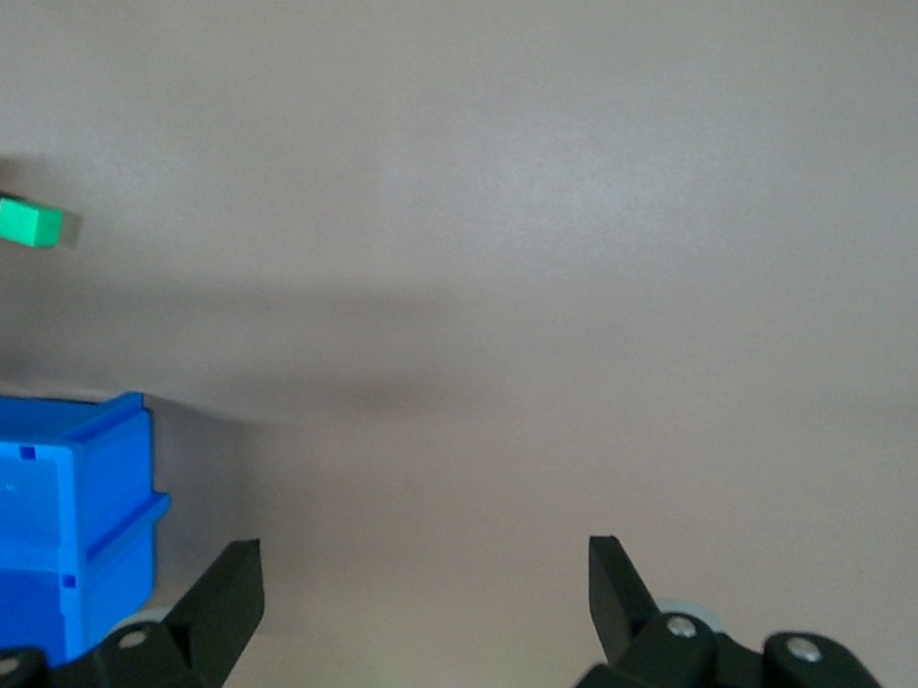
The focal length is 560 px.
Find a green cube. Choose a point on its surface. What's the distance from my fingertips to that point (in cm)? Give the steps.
Where the fingertips would meet: pixel (425, 548), depth ~ 16.4 cm
Green cube: pixel (30, 222), depth ~ 52.0 cm
Forward = object depth - fingertip depth = 52.0 - 16.4 = 35.6 cm
Right of the fingertips ~ -39.8 cm
Down from the fingertips ~ -17.7 cm
Total distance = sqrt(forward**2 + right**2 + down**2) = sqrt(35.6**2 + (-39.8)**2 + (-17.7)**2) = 56.3 cm
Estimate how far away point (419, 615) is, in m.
0.64
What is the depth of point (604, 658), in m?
0.65
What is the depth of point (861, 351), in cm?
56.1
